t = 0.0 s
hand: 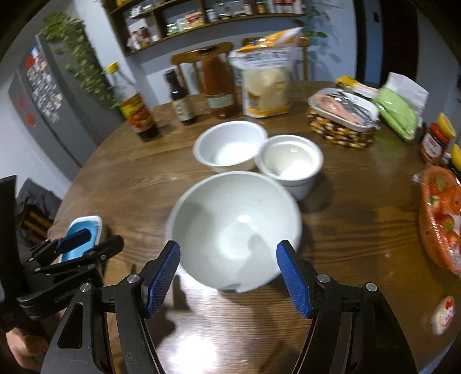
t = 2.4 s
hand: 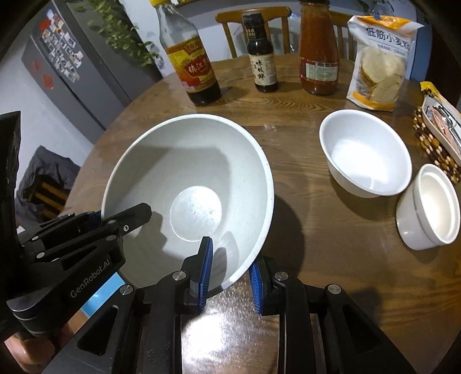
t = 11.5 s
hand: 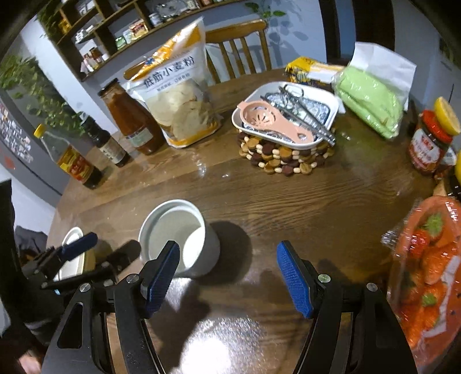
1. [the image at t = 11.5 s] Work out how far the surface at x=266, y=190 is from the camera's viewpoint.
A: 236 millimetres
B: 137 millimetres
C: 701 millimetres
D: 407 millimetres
A
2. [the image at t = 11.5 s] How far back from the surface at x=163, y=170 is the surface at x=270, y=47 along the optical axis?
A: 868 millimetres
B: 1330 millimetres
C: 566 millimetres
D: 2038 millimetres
C
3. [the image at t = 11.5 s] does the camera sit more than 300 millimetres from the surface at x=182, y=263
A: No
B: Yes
A
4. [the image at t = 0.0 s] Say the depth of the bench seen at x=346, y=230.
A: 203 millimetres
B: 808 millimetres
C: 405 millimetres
A
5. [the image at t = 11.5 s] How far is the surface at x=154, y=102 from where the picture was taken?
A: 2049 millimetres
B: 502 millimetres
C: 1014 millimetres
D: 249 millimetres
D
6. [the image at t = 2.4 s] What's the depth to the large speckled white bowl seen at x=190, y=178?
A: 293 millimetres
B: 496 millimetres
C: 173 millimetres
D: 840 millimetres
C
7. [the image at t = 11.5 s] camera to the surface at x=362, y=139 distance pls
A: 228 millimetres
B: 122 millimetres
A
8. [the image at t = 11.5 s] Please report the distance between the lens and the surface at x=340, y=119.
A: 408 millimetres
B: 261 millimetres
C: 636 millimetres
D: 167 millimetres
B
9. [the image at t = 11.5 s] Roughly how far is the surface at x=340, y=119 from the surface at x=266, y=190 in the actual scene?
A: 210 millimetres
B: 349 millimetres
A
